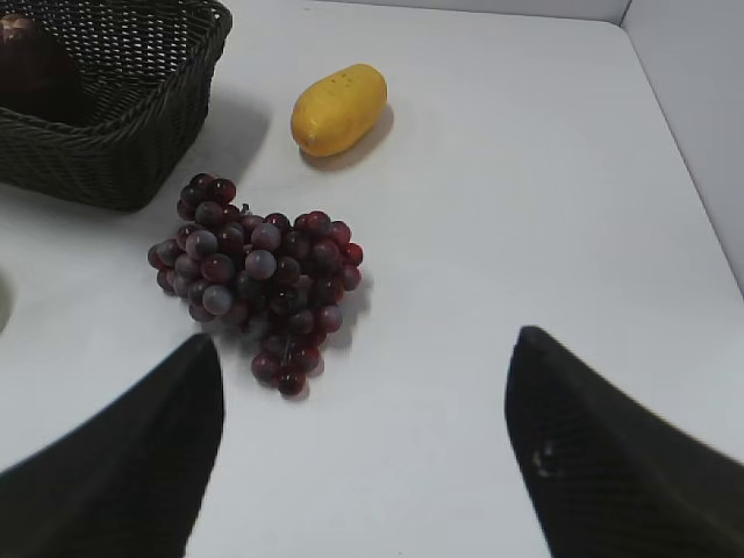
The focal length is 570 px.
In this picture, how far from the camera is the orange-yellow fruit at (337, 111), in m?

0.482m.

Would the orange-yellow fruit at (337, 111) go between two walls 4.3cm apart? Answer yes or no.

No.

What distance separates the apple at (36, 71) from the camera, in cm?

44.0cm.

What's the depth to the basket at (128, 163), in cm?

40.9cm.

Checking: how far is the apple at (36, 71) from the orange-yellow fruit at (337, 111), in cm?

23.2cm.

